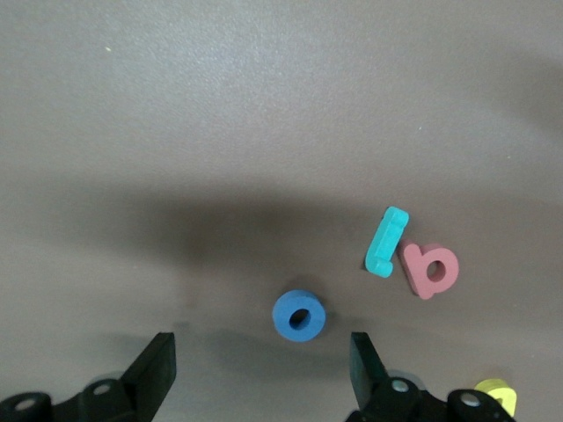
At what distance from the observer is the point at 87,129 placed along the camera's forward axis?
0.136 metres

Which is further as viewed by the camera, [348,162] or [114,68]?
[348,162]

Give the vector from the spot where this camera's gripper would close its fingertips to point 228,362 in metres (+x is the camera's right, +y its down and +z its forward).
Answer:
(-0.017, 0.011, 0.004)

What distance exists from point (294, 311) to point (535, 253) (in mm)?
134

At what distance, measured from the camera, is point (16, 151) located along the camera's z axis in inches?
5.27

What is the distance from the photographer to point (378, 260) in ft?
0.511

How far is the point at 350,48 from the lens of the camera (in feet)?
0.472

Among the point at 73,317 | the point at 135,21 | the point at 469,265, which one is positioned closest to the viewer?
the point at 135,21

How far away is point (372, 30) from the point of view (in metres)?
0.144

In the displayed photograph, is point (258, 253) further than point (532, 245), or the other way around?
point (532, 245)

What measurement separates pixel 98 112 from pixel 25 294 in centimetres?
8.5

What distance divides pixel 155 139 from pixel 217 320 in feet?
0.286

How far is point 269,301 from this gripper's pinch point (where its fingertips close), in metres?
0.020

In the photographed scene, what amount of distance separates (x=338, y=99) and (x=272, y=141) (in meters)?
0.034

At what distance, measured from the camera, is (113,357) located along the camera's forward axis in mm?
159

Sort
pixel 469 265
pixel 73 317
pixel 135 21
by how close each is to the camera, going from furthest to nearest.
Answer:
1. pixel 469 265
2. pixel 73 317
3. pixel 135 21

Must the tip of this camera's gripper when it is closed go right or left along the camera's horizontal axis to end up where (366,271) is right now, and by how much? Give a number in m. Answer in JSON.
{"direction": "right", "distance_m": 0.051}

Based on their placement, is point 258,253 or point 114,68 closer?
point 114,68

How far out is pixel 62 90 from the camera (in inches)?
5.18

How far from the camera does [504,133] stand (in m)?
0.163

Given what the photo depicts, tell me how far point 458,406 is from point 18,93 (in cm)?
18.6

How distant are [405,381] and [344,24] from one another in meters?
0.138

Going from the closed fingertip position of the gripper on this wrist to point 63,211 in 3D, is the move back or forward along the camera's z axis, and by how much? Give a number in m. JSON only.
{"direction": "back", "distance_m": 0.023}

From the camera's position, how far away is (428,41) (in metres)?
0.148

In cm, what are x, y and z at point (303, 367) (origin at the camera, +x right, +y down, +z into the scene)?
(1.0, 7.9, 17.5)

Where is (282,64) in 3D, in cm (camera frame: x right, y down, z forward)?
(-0.1, -6.2, 14.1)

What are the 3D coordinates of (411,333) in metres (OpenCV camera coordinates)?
(0.068, 0.063, 0.181)
